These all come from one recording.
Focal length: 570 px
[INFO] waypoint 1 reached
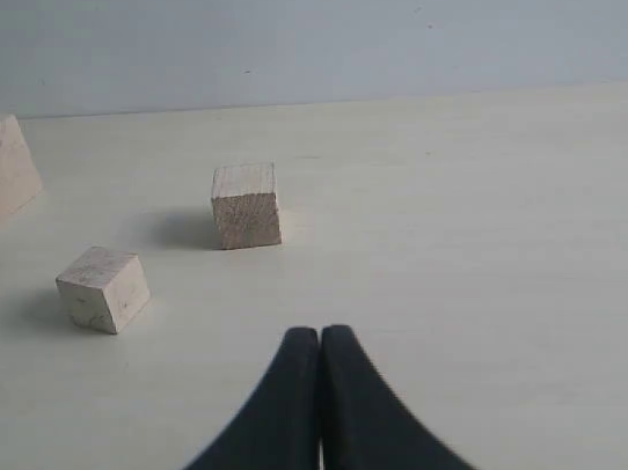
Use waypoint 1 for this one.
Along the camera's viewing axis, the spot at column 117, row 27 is 25.5 inches out.
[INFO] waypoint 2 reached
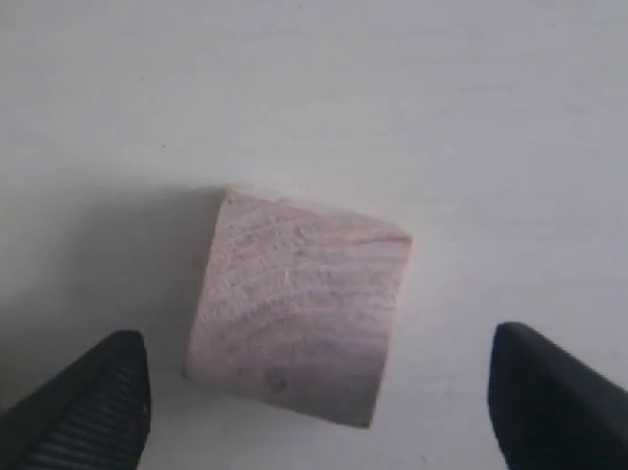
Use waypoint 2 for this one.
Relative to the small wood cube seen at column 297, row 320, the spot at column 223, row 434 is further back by 1.8 inches.
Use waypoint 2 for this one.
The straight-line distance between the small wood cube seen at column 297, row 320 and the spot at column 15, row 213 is 3.7 inches.
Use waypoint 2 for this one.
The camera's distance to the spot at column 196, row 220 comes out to 6.2 inches.
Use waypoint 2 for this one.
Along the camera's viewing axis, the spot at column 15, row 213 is 6.3 inches out.
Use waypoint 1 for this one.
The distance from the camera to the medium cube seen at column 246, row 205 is 17.0 inches.
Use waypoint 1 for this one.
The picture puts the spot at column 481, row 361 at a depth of 13.6 inches.
